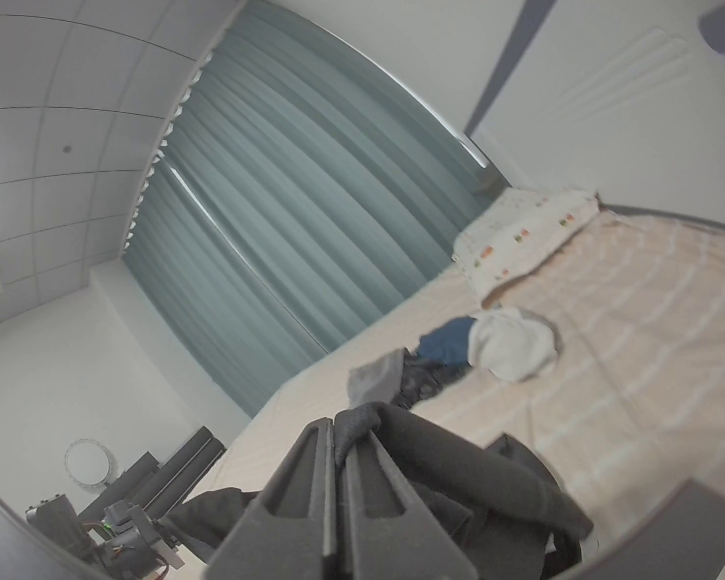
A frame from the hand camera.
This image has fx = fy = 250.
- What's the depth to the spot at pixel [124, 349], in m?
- roughly 2.241 meters
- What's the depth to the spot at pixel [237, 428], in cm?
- roughly 255.5 centimeters
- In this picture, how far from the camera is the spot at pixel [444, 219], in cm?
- roughly 153.9 centimeters
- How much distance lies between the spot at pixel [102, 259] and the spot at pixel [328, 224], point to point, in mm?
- roughly 2999 millimeters
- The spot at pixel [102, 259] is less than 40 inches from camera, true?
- no
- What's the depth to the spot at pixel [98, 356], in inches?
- roughly 76.6 inches
